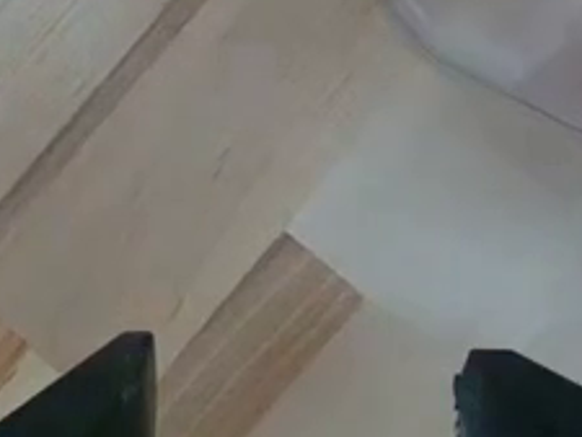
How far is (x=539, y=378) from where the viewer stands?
0.094 meters

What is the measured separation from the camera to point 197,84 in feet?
0.585

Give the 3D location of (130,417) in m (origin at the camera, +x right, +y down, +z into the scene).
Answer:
(-0.016, 0.020, 0.082)

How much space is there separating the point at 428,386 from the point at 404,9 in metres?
0.081

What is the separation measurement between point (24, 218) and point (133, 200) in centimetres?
2.3

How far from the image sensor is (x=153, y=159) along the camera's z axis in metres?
0.176

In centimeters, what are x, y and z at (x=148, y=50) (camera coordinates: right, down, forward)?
(-3.1, -3.6, 17.8)

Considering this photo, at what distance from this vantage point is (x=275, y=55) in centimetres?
18.0

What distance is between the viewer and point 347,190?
17.9 cm

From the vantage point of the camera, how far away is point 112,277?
17.4 cm

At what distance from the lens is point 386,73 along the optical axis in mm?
182

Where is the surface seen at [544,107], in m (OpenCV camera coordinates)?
(0.054, -0.024, 0.184)

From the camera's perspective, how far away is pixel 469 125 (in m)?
0.182

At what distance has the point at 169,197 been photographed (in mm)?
176
